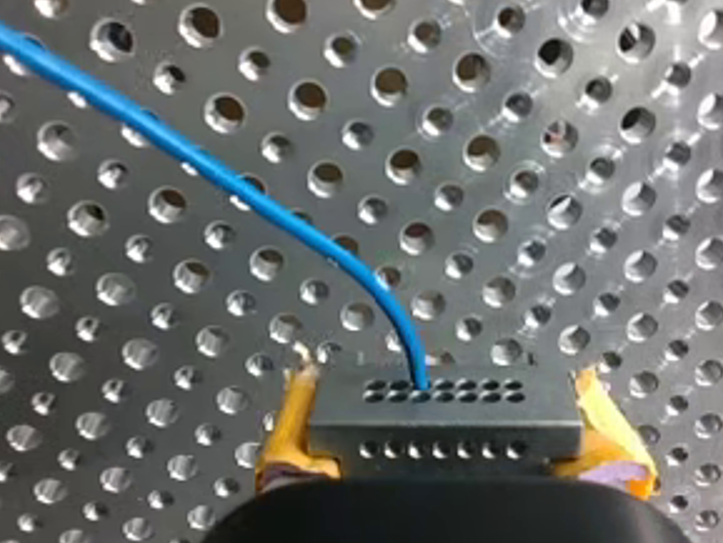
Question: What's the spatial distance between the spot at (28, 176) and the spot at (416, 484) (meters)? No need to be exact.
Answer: ~0.15 meters

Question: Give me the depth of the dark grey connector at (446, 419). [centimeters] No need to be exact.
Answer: ~11 centimeters

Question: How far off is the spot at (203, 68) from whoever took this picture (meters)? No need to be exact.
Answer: ~0.18 meters

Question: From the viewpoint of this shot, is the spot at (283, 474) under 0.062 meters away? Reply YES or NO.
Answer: NO

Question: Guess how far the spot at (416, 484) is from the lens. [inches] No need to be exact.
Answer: ~3 inches

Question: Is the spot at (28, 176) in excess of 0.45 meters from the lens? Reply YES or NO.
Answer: NO

